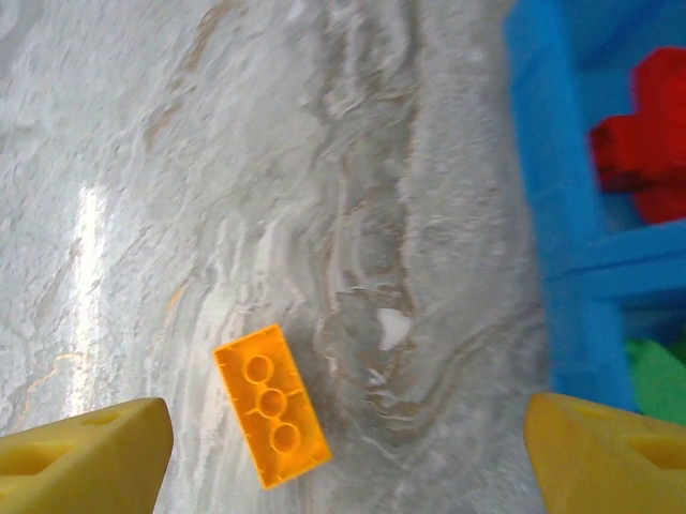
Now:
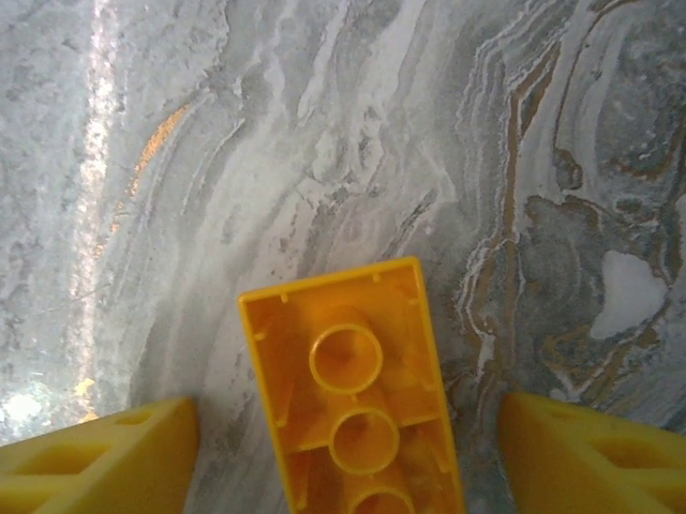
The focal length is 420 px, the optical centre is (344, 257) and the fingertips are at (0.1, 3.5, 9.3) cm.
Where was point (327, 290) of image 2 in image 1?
[247, 343]
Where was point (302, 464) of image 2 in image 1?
[248, 420]
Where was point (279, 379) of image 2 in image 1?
[233, 383]
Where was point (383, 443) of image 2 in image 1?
[280, 403]
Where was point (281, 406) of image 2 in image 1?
[235, 394]
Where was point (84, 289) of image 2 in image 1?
[145, 371]
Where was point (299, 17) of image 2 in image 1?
[225, 241]
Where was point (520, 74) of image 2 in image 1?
[320, 244]
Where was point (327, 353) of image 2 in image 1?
[250, 368]
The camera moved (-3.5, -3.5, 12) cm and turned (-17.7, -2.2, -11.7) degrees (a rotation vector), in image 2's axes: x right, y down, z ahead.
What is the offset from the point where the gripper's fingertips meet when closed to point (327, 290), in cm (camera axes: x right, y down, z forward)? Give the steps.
Same point in image 1: (247, 343)
Lens distortion: small
With the camera's turn undone = (247, 343) rotated by (17.7, 2.2, 11.7) degrees = (263, 193)
Shift in y = 193 − 290 = -97 px
Pixels from centre = 193 − 257 = -64 px
Depth = (focal length × move down − pixels from centre × move ahead) ÷ shift = (420 × (-3.5) − (-64) × 12) ÷ (-97) = (-1470 − (-768)) ÷ (-97) = -702 ÷ (-97) = 7.2 cm
Right of the camera = (x − centre x) × depth ÷ focal length = (327 − 344) × 7.2 ÷ 420 = -0.3 cm
Down from the camera = (y − centre y) × depth ÷ focal length = (290 − 257) × 7.2 ÷ 420 = 0.6 cm
Offset = (right, down, depth) − fingertips = (-0.3, 0.6, 7.2) − (0.1, 3.5, 9.3) = (-0.4, -2.9, -2.1) cm
Between the fingers? no
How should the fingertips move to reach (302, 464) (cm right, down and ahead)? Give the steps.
Same point in image 1: (248, 420)
Lens distortion: small
With the camera's turn undone = (248, 420) rotated by (17.7, 2.2, 11.7) degrees = (254, 264)
Shift in y = 264 − 464 = -200 px
Pixels from centre = 264 − 257 = 7 px
Depth = (focal length × move down − pixels from centre × move ahead) ÷ shift = (420 × (-3.5) − 7 × 12) ÷ (-200) = (-1470 − 84) ÷ (-200) = -1554 ÷ (-200) = 7.8 cm
Right of the camera = (x − centre x) × depth ÷ focal length = (302 − 344) × 7.8 ÷ 420 = -0.8 cm
Down from the camera = (y − centre y) × depth ÷ focal length = (464 − 257) × 7.8 ÷ 420 = 3.8 cm
Offset = (right, down, depth) − fingertips = (-0.8, 3.8, 7.8) − (0.1, 3.5, 9.3) = (-0.9, 0.3, -1.5) cm
Between the fingers? yes
